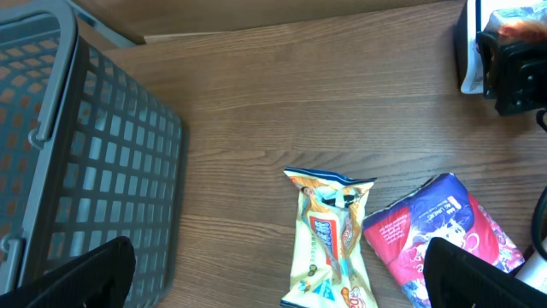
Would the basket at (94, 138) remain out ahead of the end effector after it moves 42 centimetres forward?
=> no
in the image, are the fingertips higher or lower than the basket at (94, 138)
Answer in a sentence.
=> In the image, the fingertips appear lower than the basket at (94, 138).
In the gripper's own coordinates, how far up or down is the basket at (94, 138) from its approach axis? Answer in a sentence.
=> In the gripper frame, the vertical correction needed to align with the basket at (94, 138) is 5.4 centimetres down.
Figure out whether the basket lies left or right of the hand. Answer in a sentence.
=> Relative to my fingers, the basket is on my left.
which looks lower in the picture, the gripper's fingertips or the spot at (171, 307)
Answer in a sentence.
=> The spot at (171, 307) is lower in the picture.
